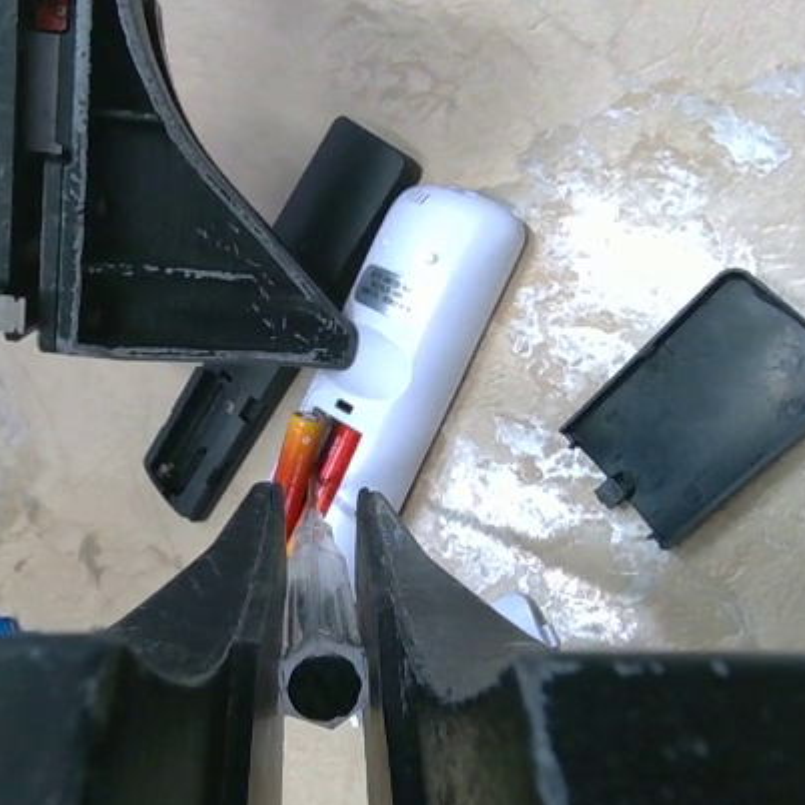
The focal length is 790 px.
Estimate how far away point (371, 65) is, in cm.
27.3
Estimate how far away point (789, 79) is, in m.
0.182
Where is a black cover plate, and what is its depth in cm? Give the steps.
Position in the image: (739, 377)
Edge pixels: (608, 503), (802, 318)
Apparent size = √((802 − 608)² + (503 − 318)²) = 268 px
Physical size ≈ 5.9 cm
Depth = focal length × physical size / apparent size = 790 × 5.9 / 268 = 17.4 cm
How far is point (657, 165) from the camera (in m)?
0.200
